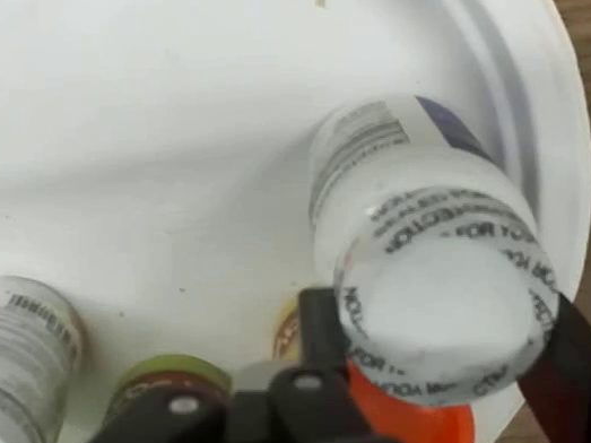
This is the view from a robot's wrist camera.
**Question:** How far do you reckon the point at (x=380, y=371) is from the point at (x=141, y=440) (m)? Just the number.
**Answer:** 0.056

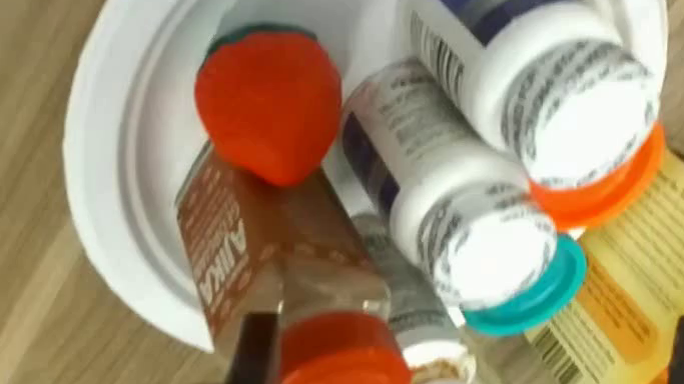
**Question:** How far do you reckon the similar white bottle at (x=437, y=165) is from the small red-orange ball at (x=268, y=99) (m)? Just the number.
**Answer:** 0.052

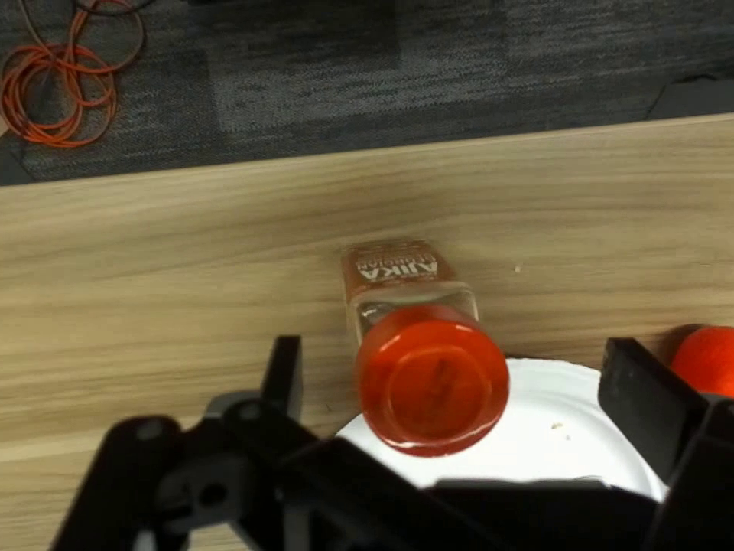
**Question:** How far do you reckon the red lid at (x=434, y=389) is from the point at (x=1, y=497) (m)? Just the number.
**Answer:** 0.245

